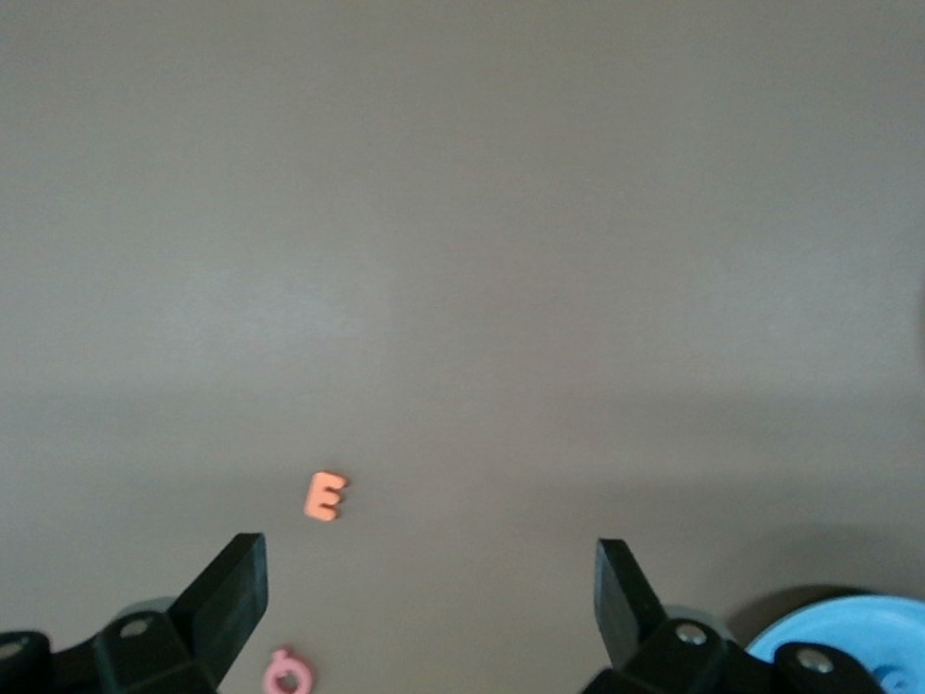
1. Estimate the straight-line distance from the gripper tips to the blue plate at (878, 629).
0.349 m
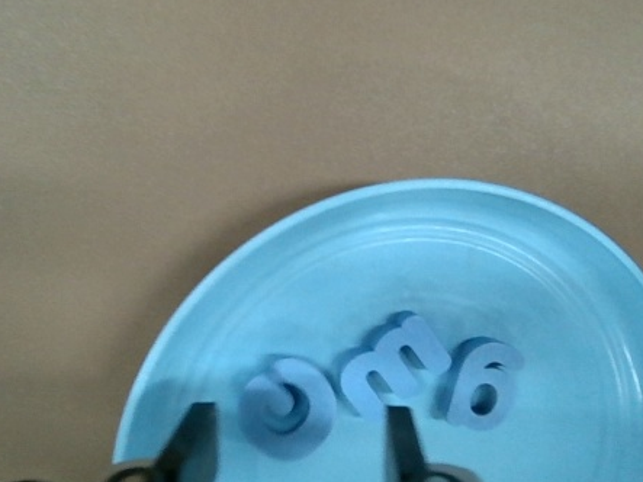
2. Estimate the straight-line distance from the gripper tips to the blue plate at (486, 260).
0.088 m
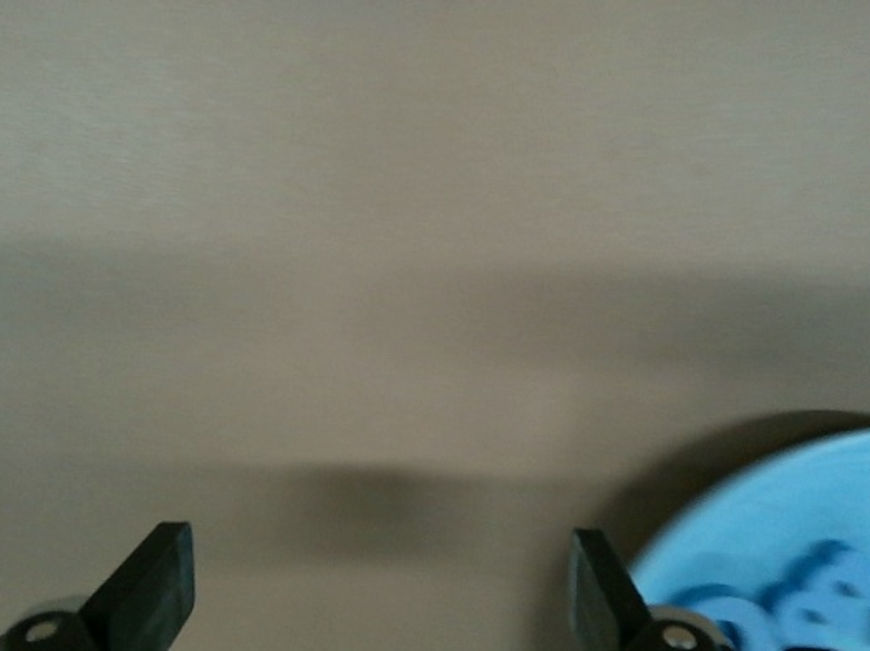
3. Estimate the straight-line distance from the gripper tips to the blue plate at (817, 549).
0.148 m
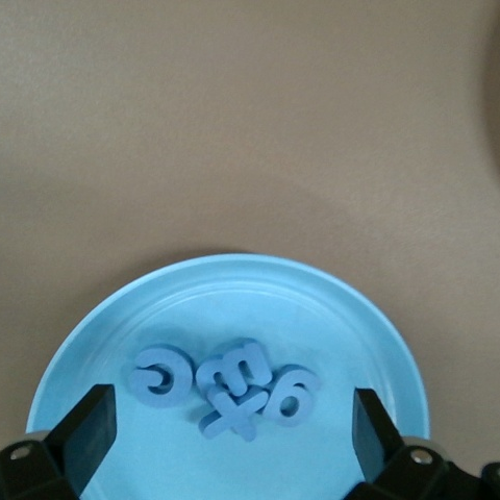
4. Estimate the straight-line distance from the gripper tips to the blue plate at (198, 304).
0.056 m
